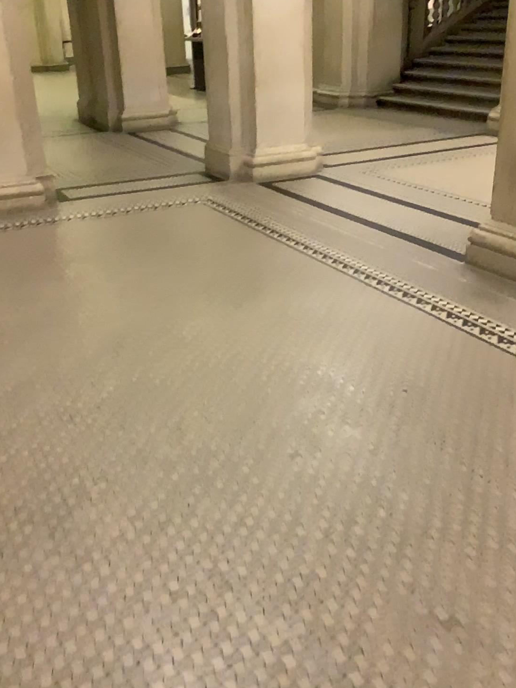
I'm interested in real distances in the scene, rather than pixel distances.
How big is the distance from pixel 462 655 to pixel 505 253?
3055 mm

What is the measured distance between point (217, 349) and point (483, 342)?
4.23 ft

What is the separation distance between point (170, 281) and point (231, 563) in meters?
2.64

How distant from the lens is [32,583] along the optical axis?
215 centimetres

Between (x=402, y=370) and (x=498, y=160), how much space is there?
65.1 inches

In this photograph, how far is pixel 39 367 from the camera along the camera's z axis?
351 centimetres

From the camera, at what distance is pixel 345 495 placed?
8.23 ft

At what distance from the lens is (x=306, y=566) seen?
218cm

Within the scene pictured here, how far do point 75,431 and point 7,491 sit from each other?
426mm

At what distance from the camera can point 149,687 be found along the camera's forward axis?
1794 mm

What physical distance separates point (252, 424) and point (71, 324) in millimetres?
1477

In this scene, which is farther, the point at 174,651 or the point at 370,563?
the point at 370,563

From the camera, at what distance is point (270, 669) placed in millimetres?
1834

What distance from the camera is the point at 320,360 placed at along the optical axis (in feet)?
11.5

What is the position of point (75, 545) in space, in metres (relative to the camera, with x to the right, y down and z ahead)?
(-0.56, 0.62, 2.31)

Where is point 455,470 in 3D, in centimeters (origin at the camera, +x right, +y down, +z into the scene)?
(69, 44, 263)

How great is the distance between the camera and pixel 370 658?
1.86 m

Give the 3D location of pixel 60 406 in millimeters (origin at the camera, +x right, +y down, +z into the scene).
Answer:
(-821, 260, 3143)

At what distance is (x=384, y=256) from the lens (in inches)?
193
